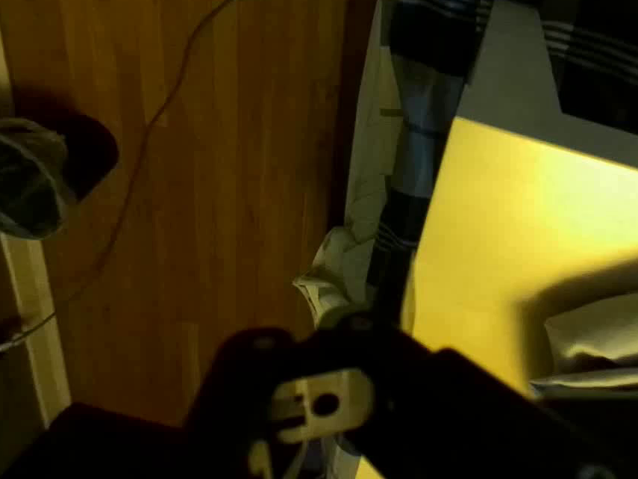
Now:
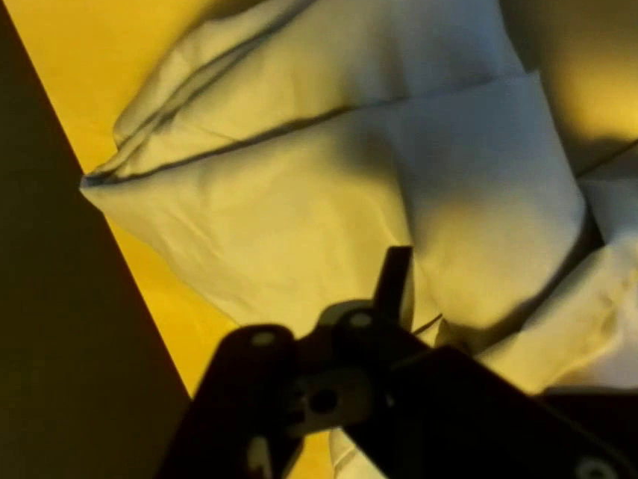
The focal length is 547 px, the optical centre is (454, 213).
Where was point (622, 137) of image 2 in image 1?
out of view
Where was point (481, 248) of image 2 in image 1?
out of view
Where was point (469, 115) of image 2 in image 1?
out of view
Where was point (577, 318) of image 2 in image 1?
out of view
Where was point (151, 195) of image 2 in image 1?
out of view
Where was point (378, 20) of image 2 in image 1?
out of view
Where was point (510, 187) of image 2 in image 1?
out of view
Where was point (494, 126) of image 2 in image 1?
out of view
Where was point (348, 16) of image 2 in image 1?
out of view
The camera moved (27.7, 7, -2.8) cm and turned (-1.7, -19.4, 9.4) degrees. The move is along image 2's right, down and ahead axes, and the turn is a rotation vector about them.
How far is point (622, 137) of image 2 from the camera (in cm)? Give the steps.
In image 1: out of view, so can't triangulate
Depth ≈ 20.6 cm
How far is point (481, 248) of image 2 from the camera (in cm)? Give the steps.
In image 1: out of view, so can't triangulate
Depth ≈ 16.8 cm
